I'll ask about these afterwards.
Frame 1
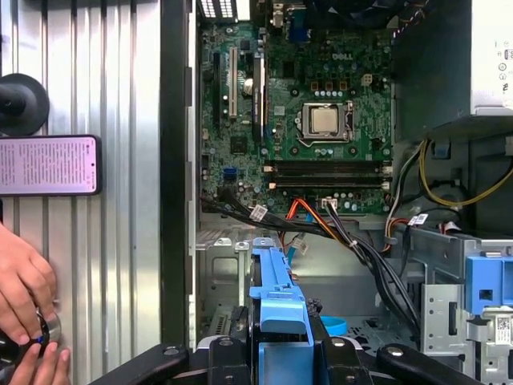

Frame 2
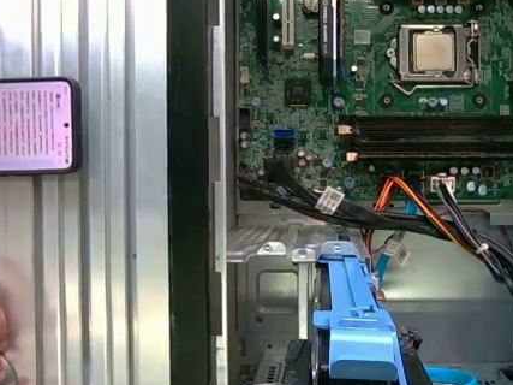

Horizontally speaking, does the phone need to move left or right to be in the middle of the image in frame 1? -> right
